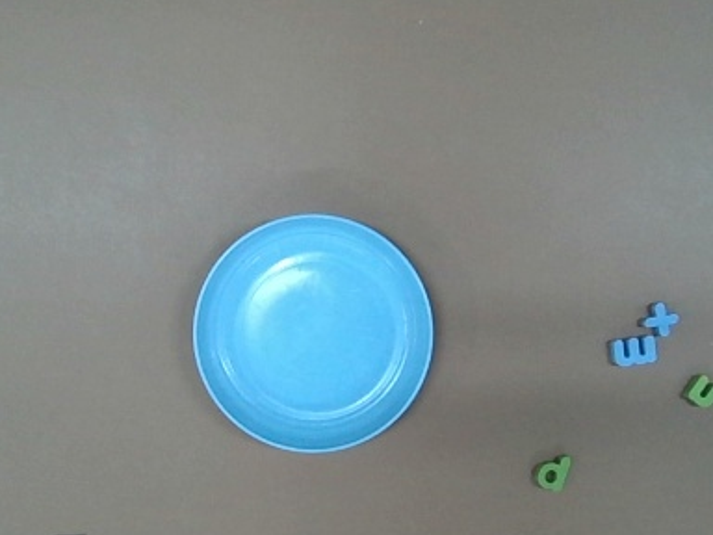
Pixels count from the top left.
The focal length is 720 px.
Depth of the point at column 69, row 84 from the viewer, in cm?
61.0 centimetres.
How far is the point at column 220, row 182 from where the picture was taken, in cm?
61.6 centimetres.
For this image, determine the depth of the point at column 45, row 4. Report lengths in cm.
60.7 centimetres.
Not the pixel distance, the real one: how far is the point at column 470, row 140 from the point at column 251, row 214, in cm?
19.7 centimetres.
